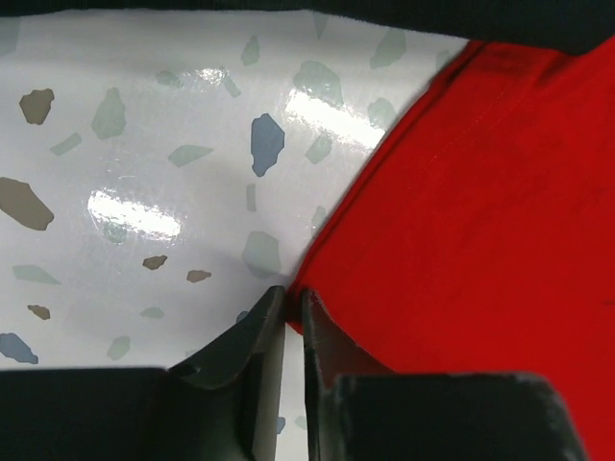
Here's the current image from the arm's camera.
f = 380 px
1. Who's closer to the camera, the spot at pixel (557, 76) or the spot at pixel (583, 280)?
That would be the spot at pixel (557, 76).
2. Who's closer to the camera, the spot at pixel (221, 405) or the spot at pixel (171, 275)?
That would be the spot at pixel (221, 405).
3. the camera and the spot at pixel (150, 222) less than 0.3 m apart?
yes
4. What depth does the camera see the spot at pixel (191, 292) at? Use metres.
About 0.144 m.
5. What's the distance to the spot at pixel (308, 141) from the camera position? Use metres.
Estimated at 0.137 m.
6. distance from the spot at pixel (557, 76) to the spot at pixel (191, 292)? Use metres.
The distance is about 0.164 m.
7. How far is the spot at pixel (583, 280) to the spot at pixel (150, 222)? Use metres.
~0.193 m
